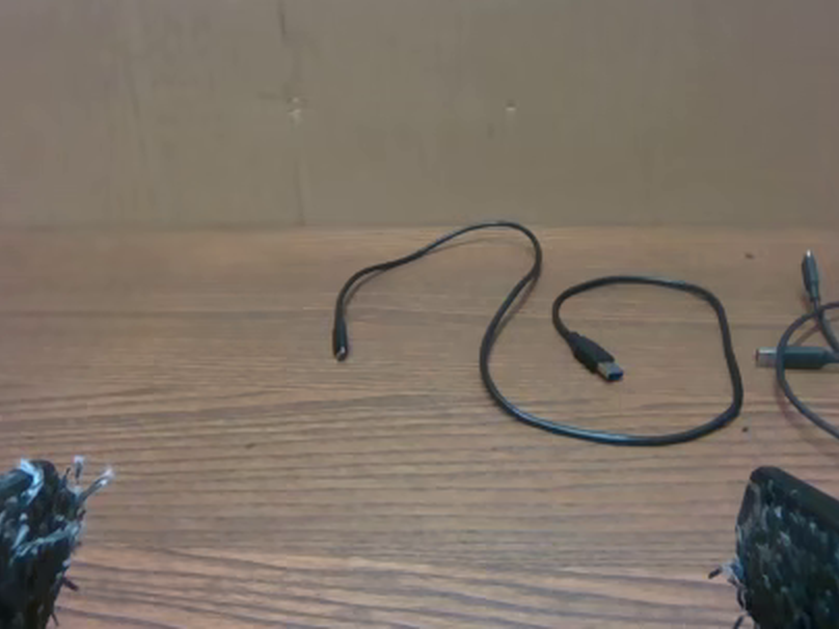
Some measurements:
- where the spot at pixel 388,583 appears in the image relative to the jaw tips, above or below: below
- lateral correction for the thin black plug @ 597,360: right
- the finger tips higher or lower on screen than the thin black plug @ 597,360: lower
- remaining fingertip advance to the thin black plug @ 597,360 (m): 0.282
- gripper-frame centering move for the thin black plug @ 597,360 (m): right 0.111, then down 0.164
